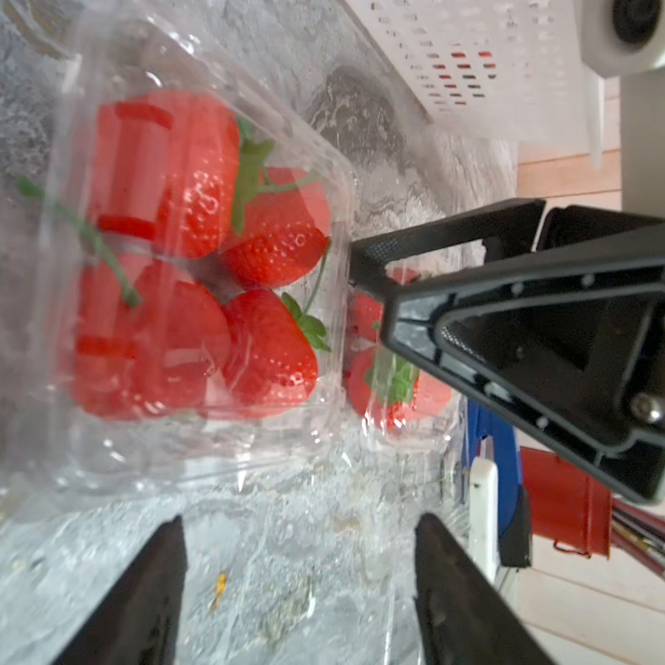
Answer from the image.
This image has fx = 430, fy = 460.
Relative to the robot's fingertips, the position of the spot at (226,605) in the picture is lower.
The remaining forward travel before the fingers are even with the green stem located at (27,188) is 4.2 centimetres.
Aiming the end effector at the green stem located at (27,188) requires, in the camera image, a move up.
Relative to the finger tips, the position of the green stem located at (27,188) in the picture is higher.
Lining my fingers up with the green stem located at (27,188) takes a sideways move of 6.6 centimetres to the left.
